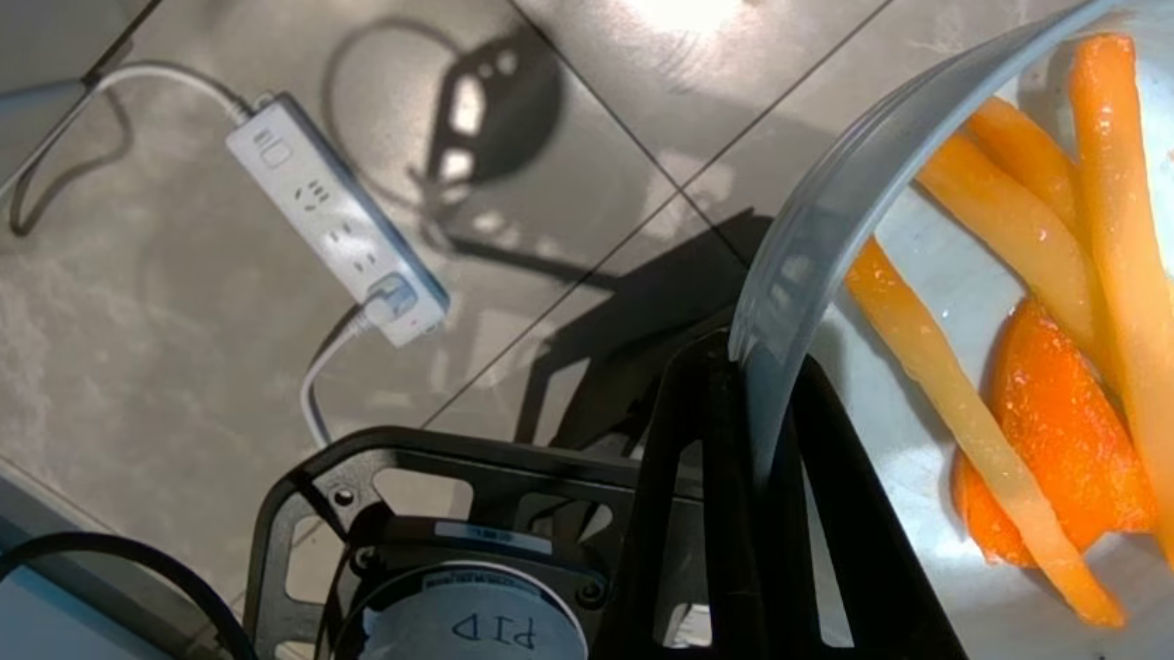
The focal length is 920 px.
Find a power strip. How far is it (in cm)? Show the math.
Position in the image: (278, 145)
Edges: (255, 117), (429, 329)
Span in the image = sqrt((429 - 255)^2 + (329 - 117)^2) = 274 px
True span: about 20.8 cm
Distance = focal length * true span / span in the image = 920 * 20.8 / 274 = 69.8 cm
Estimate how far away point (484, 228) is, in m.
0.78
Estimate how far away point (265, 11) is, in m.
0.69
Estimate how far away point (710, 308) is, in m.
0.84
